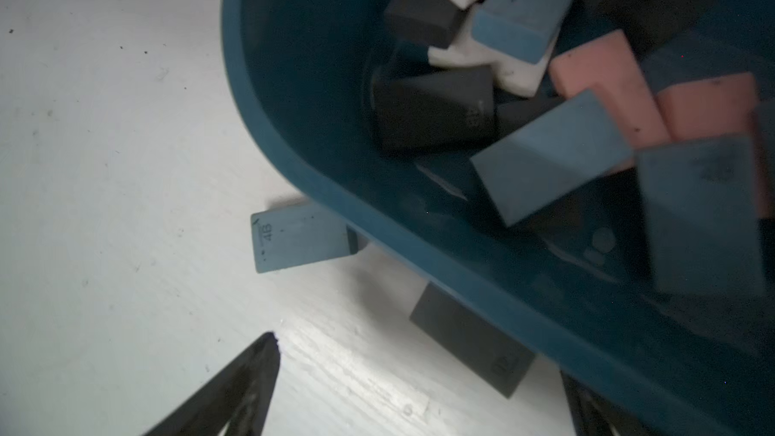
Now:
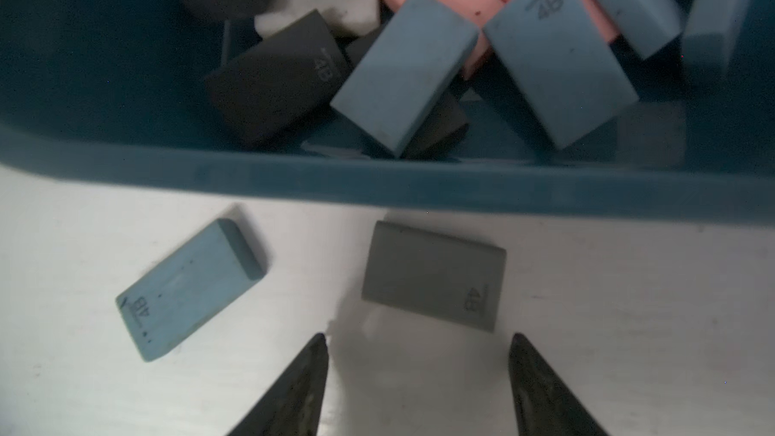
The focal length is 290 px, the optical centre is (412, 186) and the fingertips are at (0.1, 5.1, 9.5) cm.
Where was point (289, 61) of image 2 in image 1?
[448, 100]
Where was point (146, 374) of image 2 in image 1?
[251, 279]
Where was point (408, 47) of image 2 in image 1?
[559, 141]
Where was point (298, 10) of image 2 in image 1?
[471, 53]
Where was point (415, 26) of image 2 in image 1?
[574, 124]
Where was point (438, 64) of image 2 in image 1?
[581, 170]
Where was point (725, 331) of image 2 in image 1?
out of view
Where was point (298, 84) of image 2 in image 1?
[445, 120]
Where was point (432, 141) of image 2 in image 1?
[540, 225]
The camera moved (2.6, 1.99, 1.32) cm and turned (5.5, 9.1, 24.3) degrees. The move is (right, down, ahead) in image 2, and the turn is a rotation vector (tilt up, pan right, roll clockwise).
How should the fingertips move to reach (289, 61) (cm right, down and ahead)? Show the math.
Same point in image 1: (448, 100)
Lens distortion: small
Corrected for the turn = (448, 100) rotated by (-5.5, -9.1, -24.3) degrees = (371, 131)
Parallax in x = 371 - 289 = 82 px
Pixels from centre = 371 - 412 = -41 px
Depth = (focal length * move right - pixels from centre * move ahead) / parallax = (290 * 2.6 - (-41) * 1.32) / 82 = (754 - (-54.12)) / 82 = 808.12 / 82 = 9.9 cm
Right of the camera ≈ -4.2 cm
Down from the camera ≈ -4.0 cm
Offset = (right, down, depth) - fingertips = (-4.2, -4.0, 9.9) - (0.1, 5.1, 9.5) = (-4.3, -9.1, 0.4) cm
Is that point where the fingertips would close? no
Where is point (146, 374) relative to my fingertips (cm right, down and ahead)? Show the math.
Same point in image 1: (251, 279)
Lens distortion: small
Corrected for the turn = (251, 279) rotated by (-5.5, -9.1, -24.3) degrees = (245, 400)
Parallax in x = 245 - 146 = 99 px
Pixels from centre = 245 - 412 = -167 px
Depth = (focal length * move right - pixels from centre * move ahead) / parallax = (290 * 2.6 - (-167) * 1.32) / 99 = (754 - (-220.44)) / 99 = 974.44 / 99 = 9.8 cm
Right of the camera ≈ -9.1 cm
Down from the camera ≈ 6.0 cm
Offset = (right, down, depth) - fingertips = (-9.1, 6.0, 9.8) - (0.1, 5.1, 9.5) = (-9.2, 0.9, 0.3) cm
Is that point where the fingertips would close? no
